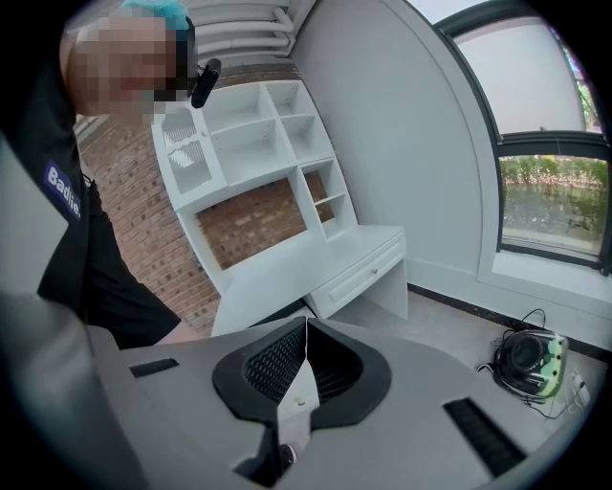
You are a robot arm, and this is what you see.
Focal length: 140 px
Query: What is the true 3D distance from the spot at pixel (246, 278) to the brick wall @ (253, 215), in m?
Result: Just about 0.462 m.
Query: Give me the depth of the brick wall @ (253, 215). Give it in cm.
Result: 100.4 cm from the camera.
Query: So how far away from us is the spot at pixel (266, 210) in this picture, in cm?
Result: Depth: 103.6 cm.
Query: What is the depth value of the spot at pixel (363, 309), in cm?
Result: Depth: 115.0 cm.
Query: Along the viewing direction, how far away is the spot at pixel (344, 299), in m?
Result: Its depth is about 0.568 m.
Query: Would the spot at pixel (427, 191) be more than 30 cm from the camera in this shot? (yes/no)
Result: Yes
